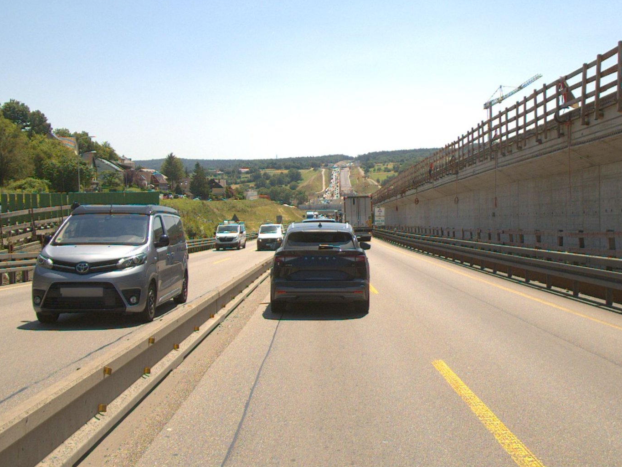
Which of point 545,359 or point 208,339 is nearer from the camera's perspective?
point 545,359

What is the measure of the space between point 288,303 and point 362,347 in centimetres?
339

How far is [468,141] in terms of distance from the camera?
3954 centimetres

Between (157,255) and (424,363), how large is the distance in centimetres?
631

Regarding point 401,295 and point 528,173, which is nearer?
point 401,295

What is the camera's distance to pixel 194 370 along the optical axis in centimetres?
807

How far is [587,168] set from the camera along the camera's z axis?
25.1m

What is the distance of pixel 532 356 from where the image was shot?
889cm

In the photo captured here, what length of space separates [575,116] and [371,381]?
18.3 meters

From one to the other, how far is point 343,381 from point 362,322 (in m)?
4.48

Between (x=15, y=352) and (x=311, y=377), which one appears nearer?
(x=311, y=377)

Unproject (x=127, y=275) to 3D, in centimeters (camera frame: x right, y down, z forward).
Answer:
(-315, 69, 1280)

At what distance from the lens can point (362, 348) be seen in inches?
369

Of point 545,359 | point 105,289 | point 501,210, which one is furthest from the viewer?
point 501,210

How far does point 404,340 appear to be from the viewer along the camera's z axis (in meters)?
10.0

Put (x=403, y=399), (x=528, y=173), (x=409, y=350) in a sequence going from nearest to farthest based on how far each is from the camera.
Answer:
(x=403, y=399) → (x=409, y=350) → (x=528, y=173)

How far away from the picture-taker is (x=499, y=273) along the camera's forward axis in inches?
940

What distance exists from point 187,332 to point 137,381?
2.67 metres

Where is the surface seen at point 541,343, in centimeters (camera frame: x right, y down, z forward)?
(312, 141, 986)

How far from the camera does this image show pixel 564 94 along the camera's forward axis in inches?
946

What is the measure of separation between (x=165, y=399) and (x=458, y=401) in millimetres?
2649

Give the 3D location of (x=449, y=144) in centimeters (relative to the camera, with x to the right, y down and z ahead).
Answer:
(866, -529, 4564)

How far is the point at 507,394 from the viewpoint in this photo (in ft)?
22.5
